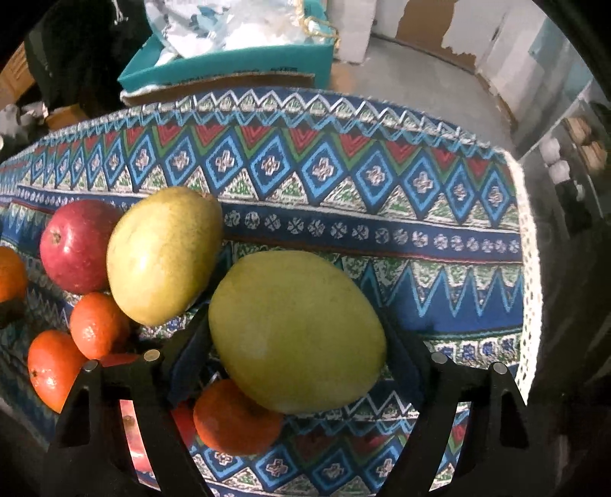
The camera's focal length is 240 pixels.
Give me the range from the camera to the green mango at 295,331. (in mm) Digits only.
77
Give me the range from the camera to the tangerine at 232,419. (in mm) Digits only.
83
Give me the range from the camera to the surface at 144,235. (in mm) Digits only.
91
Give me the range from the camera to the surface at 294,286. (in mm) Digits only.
85
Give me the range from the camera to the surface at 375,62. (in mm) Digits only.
774
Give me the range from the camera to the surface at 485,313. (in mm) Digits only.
119
